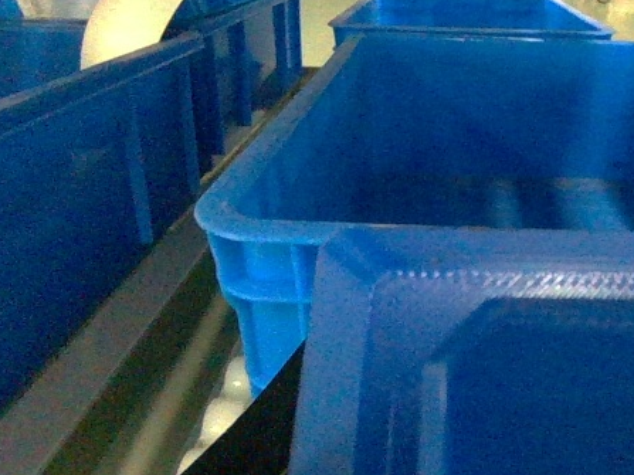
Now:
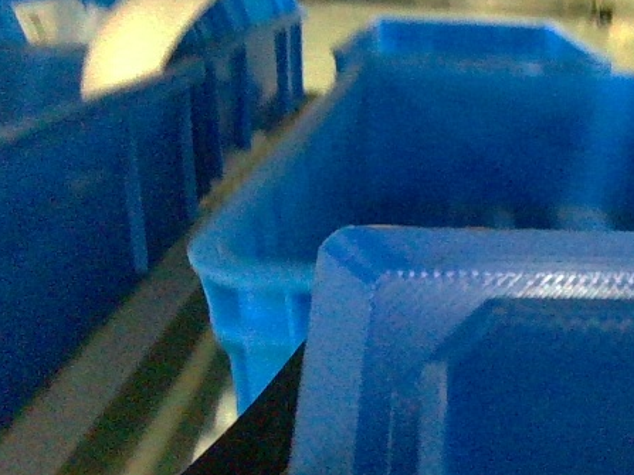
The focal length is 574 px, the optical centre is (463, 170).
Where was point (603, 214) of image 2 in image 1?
[607, 185]
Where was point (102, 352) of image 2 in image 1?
[111, 322]
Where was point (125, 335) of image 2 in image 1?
[133, 305]
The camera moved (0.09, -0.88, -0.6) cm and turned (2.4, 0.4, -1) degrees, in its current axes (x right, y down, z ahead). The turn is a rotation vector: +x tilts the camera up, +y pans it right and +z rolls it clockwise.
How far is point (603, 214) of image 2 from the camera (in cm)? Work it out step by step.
In image 1: (607, 185)
Lens distortion: small
Corrected for the turn = (607, 185) rotated by (-2.4, -0.4, 1) degrees = (603, 212)
Disparity in y = 212 - 214 = -2 px, too small to triangulate
Estimated depth ~ 63.5 cm
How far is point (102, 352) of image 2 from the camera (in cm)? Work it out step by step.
In image 1: (111, 322)
Lens distortion: small
Corrected for the turn = (111, 322) rotated by (-2.4, -0.4, 1) degrees = (98, 342)
Disparity in y = 342 - 352 = -10 px
Pixels from centre = 342 - 170 = 172 px
Depth = (focal length * move down - pixels from centre * move ahead) / disparity = (574 * (-0.88) - 172 * (-0.6)) / (-10) = (-505.12 - (-103.2)) / (-10) = -401.92 / (-10) = 40.2 cm
